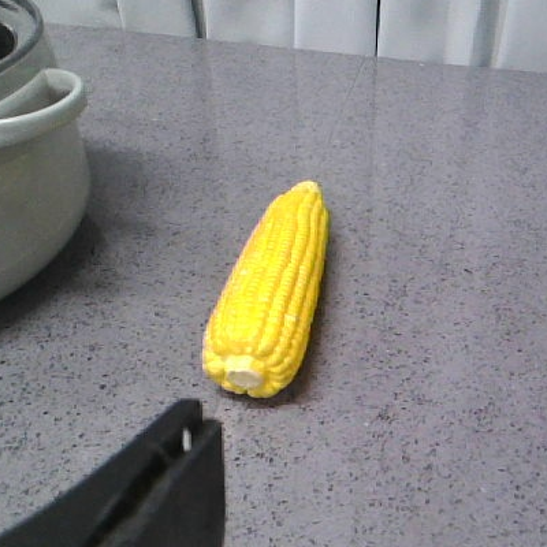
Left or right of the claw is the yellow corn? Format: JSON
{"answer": "left"}

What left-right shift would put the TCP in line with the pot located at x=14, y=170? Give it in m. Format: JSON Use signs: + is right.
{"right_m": -0.188}

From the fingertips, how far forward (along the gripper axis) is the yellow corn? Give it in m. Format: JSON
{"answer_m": 0.191}

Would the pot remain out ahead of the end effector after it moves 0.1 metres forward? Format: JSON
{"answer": true}

